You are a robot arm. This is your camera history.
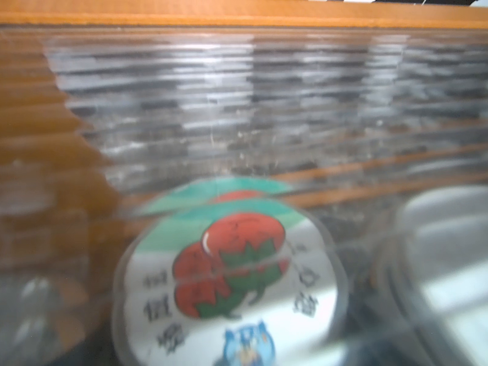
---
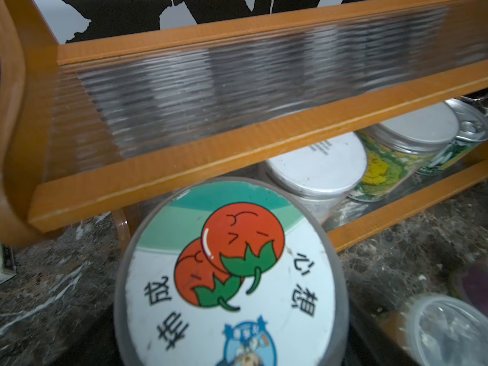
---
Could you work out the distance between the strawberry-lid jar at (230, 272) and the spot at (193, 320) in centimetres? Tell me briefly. 1.6 centimetres
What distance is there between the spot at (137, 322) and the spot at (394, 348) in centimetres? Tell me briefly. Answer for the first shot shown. 13.1 centimetres or so.
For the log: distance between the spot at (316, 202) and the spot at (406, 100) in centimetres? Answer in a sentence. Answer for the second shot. The distance is about 8.0 centimetres.
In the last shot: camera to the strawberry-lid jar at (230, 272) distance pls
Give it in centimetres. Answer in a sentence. Its depth is about 6.6 centimetres.
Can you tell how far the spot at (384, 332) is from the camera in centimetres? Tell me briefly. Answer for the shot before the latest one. Looks like 11.8 centimetres.
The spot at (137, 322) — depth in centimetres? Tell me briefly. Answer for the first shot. Somewhere near 7.7 centimetres.
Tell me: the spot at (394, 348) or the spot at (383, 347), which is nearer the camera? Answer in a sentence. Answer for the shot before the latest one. The spot at (383, 347) is nearer.
